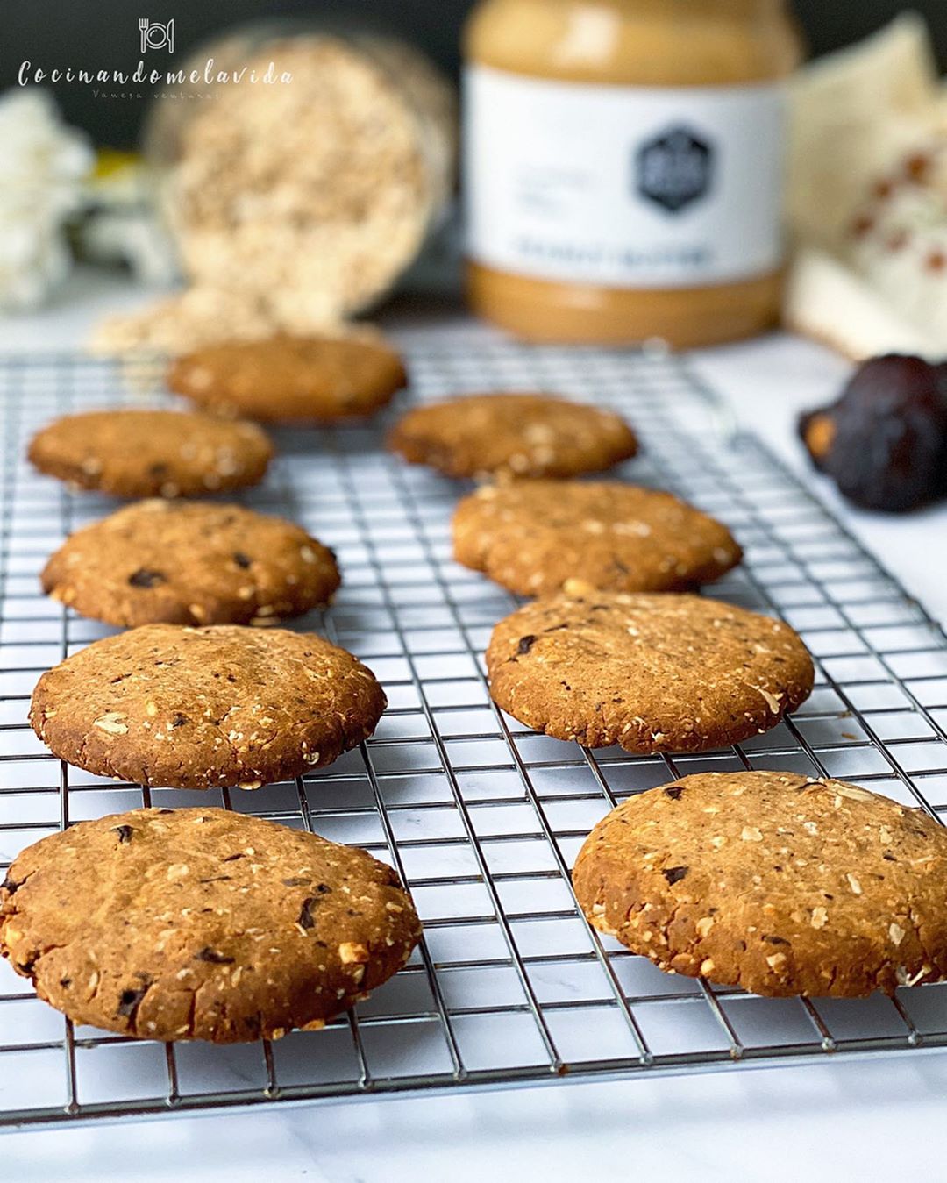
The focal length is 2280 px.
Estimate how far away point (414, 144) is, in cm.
74.0
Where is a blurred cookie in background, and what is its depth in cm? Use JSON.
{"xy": [291, 379], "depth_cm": 65.4}
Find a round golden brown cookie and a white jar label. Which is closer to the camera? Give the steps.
Round golden brown cookie: pixel (207, 707), depth ≈ 49.6 cm
White jar label: pixel (622, 180), depth ≈ 72.1 cm
Comparison: 49.6 < 72.1
Answer: round golden brown cookie
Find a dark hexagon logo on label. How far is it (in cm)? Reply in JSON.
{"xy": [674, 168], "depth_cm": 72.0}
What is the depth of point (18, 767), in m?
0.505
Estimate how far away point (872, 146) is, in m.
0.788
